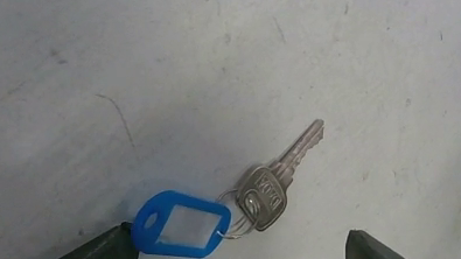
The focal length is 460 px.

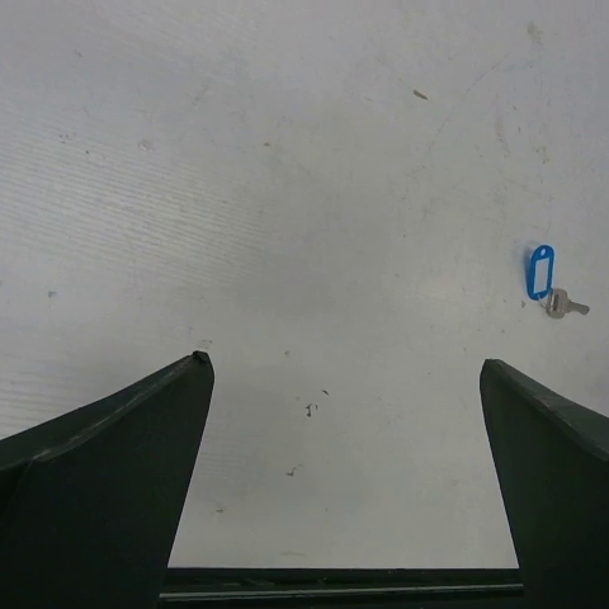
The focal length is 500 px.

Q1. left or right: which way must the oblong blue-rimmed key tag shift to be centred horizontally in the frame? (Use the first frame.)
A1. right

